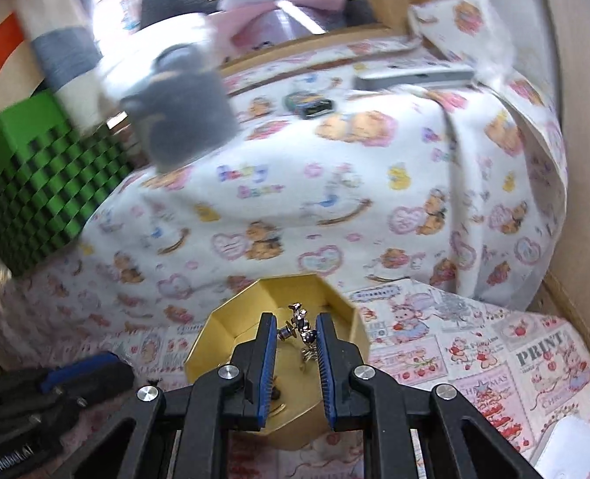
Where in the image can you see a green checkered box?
(43, 189)

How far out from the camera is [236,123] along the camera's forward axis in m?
0.191

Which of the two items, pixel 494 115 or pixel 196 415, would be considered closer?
pixel 196 415

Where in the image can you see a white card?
(580, 468)

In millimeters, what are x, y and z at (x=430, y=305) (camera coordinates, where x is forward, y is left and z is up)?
(194, -110, -53)

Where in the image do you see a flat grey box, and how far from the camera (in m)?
(414, 75), 0.156 m

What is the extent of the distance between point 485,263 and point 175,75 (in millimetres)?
307

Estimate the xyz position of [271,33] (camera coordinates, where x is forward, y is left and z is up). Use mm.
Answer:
(261, 29, 257)

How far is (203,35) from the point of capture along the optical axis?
5.44 inches

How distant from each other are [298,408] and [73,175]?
0.260 m

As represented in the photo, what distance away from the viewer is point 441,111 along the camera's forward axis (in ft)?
0.450

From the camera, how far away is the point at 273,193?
0.547 feet

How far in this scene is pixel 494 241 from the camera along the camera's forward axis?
0.654 feet

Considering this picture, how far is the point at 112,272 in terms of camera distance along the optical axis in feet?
0.696

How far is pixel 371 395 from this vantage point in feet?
0.220

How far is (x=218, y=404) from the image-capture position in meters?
0.062

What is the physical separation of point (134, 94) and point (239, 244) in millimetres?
137

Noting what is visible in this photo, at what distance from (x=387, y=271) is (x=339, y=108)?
138 mm

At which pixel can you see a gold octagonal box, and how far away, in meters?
[217, 333], 0.205 meters

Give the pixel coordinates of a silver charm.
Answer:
(298, 313)

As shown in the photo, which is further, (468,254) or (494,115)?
(468,254)

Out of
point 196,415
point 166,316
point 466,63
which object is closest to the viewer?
point 196,415
